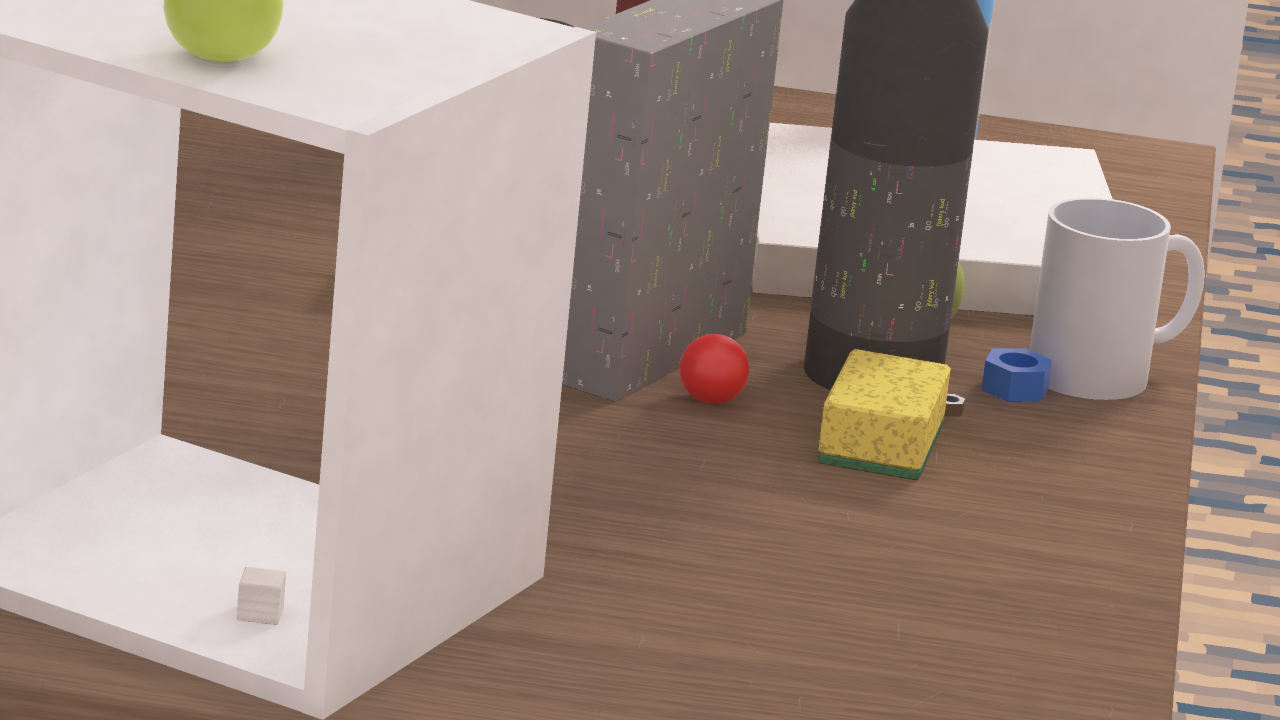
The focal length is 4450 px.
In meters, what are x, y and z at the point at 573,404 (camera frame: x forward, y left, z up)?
(2.710, 0.040, -0.027)

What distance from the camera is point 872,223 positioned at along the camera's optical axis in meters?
2.722

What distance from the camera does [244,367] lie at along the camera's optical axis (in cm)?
271.4

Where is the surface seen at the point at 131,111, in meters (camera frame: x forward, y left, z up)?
(2.457, 0.281, 0.137)

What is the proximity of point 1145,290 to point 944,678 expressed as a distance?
46.4 cm

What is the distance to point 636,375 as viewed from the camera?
2733mm

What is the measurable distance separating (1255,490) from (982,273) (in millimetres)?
2022

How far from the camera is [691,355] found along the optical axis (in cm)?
271.4

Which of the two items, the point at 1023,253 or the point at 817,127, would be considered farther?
the point at 817,127

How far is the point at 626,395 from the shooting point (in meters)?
2.729

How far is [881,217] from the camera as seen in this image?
271.9 centimetres

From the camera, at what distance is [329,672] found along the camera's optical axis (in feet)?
7.471

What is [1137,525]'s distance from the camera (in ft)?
8.597

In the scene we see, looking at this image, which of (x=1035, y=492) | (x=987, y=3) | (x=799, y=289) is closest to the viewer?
(x=1035, y=492)

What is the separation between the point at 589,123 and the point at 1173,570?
44.1 centimetres

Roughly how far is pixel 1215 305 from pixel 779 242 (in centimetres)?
257.1

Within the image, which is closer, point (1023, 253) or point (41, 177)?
point (41, 177)
